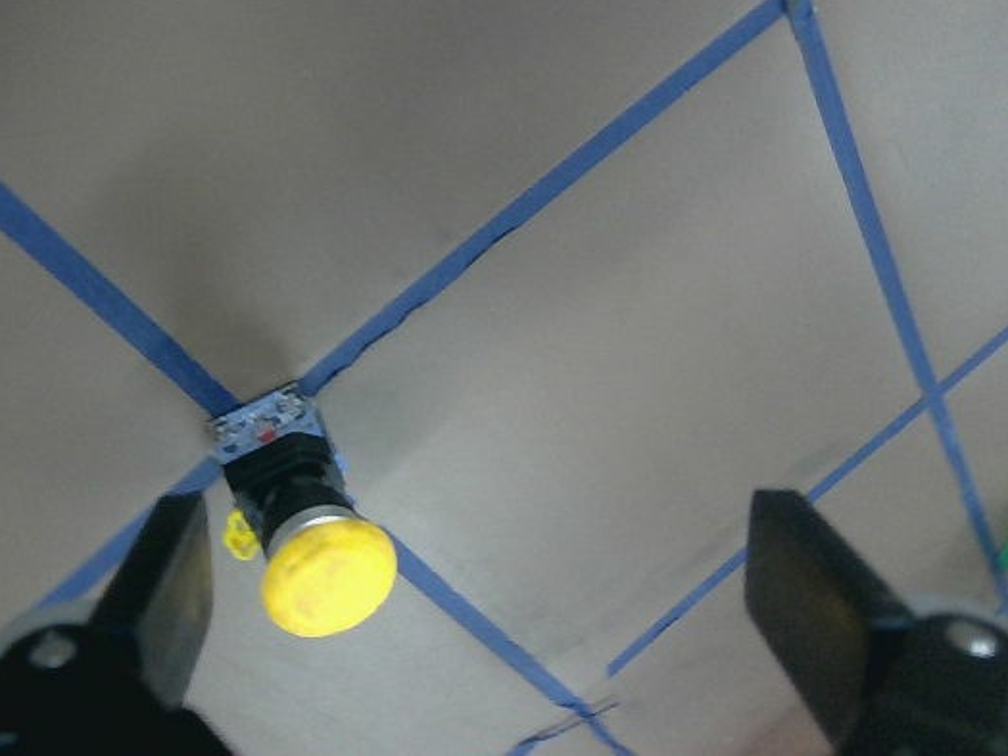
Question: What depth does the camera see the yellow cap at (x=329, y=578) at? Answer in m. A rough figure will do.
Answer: 0.24m

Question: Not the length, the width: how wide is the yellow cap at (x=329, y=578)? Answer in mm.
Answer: 36mm

